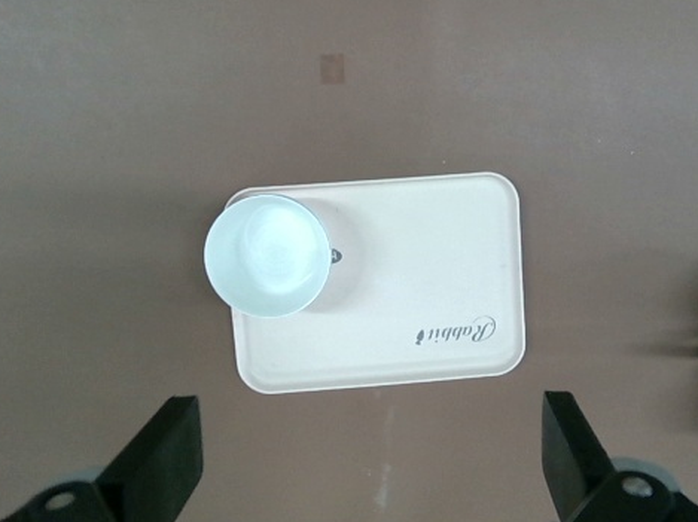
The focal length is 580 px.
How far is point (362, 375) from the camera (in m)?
0.617
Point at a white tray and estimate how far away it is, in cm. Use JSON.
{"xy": [417, 305], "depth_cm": 61.2}
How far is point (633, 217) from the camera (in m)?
0.616
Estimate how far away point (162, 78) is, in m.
0.580
